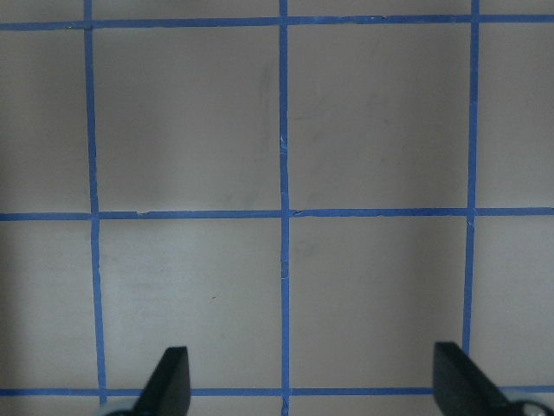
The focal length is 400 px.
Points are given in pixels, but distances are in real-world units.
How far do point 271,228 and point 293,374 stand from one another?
19.8 centimetres

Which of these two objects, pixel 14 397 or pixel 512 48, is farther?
pixel 14 397

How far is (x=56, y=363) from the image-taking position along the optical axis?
0.54m

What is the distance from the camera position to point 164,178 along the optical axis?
1.692ft

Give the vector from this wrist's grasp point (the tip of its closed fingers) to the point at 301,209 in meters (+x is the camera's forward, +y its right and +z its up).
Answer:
(0.357, 0.018, 0.056)

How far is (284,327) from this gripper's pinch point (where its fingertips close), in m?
0.38

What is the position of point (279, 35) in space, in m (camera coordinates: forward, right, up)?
(0.500, 0.000, 0.213)

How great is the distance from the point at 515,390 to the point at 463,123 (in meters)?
0.36

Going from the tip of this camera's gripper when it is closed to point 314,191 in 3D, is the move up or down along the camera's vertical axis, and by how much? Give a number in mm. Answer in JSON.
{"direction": "up", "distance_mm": 78}

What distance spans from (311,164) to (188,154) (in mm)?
157

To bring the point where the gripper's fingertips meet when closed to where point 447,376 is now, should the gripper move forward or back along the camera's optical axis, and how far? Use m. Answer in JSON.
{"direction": "back", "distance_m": 0.028}

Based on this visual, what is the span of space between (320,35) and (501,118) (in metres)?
0.25

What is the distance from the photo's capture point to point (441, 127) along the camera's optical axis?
0.51m

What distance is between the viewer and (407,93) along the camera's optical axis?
1.654ft

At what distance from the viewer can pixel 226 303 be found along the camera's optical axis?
1.734 ft

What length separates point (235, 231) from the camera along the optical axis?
521 mm

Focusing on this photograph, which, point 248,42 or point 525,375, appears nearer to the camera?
point 248,42

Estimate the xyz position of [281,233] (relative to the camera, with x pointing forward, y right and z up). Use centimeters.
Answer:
(52.0, 0.4, -3.3)

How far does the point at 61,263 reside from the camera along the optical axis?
526 mm

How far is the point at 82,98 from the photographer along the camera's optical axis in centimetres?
50.8

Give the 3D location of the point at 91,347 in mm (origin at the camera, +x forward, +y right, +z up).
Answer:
(535, -250, -185)

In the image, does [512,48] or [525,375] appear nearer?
[512,48]

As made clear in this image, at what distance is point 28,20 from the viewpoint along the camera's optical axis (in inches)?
19.68

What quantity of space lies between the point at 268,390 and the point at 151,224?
27.0 cm

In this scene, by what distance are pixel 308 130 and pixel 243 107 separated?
8.7 centimetres
